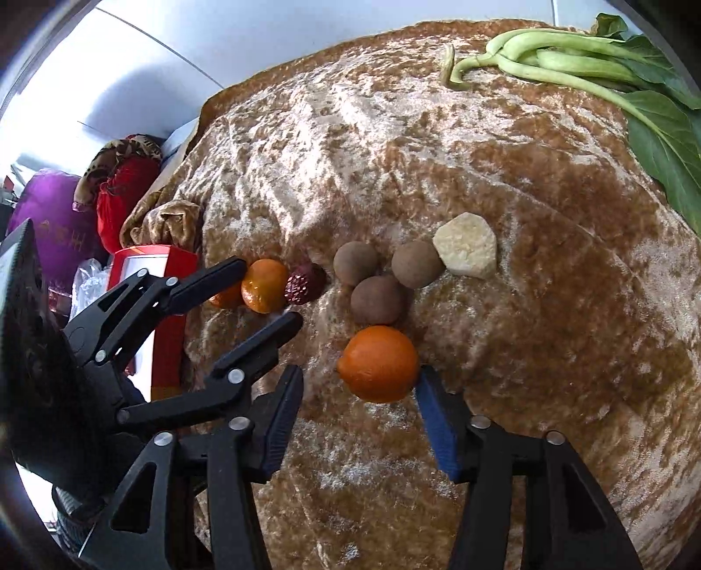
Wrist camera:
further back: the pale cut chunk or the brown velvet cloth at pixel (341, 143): The brown velvet cloth
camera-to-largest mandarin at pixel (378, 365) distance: 107mm
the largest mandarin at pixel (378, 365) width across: 34mm
